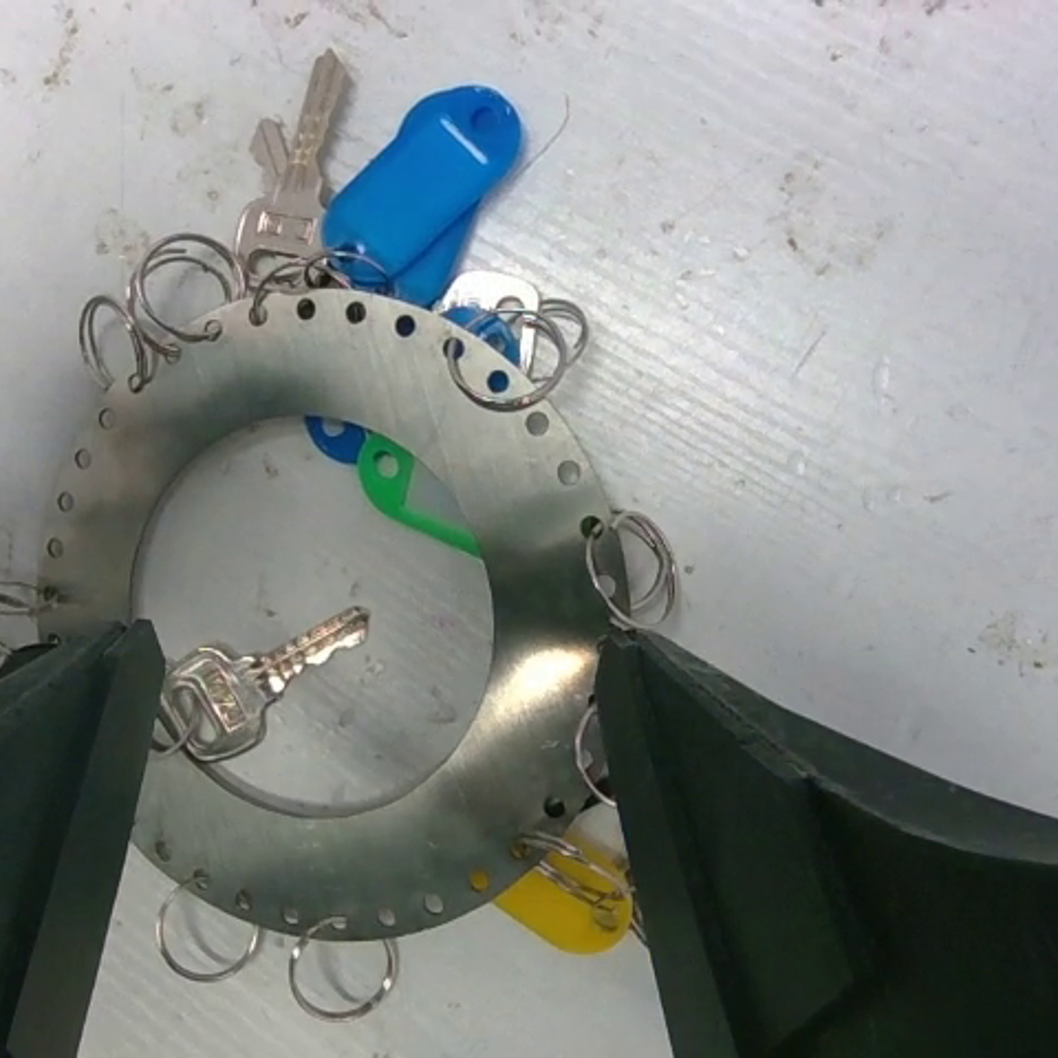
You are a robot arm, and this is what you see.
Cropping away the upper part of the picture bit by bit, which of the yellow tag near 578,920 or the small silver key near 223,684 is the last to remain?
Answer:
the yellow tag
A scanner reads this picture one horizontal line at a time, beginning with the bottom line. Which of the yellow tag near 578,920 or the small silver key near 223,684 does it reach first?
Answer:
the yellow tag
Suppose the blue tag near 397,214 gets towed away from the small silver key near 223,684. Which side of the blue tag near 397,214 is at the front, left or right?
Answer:
right
Someone told to hand over the left one of the yellow tag near 578,920 and the small silver key near 223,684, as seen in this photo, gives the yellow tag near 578,920. Was that wrong?
Answer:
yes
